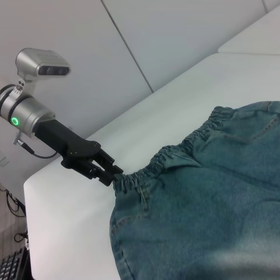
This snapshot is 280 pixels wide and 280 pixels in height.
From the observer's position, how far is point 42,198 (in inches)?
29.18

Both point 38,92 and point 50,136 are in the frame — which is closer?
point 50,136

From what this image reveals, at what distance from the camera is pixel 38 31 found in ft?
2.64

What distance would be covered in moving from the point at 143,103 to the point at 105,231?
45.4 centimetres

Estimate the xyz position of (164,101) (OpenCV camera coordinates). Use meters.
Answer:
(0.060, -0.093, 0.846)

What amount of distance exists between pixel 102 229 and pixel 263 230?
0.25 meters

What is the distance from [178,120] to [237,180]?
27.9 centimetres

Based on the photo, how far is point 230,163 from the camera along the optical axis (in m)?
0.49

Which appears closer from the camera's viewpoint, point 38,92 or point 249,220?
point 249,220

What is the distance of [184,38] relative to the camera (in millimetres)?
918

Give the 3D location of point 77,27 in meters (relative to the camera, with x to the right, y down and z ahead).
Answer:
(-0.143, -0.260, 0.825)

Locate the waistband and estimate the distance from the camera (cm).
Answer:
[154, 166], 56.9 cm

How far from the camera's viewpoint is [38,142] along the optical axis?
3.017 feet

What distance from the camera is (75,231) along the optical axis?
568 millimetres

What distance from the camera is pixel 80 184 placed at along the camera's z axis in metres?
0.70

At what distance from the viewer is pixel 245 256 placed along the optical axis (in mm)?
349

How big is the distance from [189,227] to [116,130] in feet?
1.49

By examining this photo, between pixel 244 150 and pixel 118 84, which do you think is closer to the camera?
pixel 244 150
